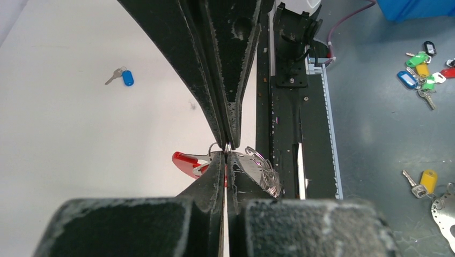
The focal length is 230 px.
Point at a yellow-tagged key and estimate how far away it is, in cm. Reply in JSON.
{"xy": [428, 179], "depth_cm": 42.8}
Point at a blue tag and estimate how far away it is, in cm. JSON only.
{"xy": [127, 76], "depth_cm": 56.4}
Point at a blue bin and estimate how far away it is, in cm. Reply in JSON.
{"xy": [400, 10], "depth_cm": 55.7}
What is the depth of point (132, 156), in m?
0.486
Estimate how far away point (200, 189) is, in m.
0.086
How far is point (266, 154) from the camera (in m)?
0.481
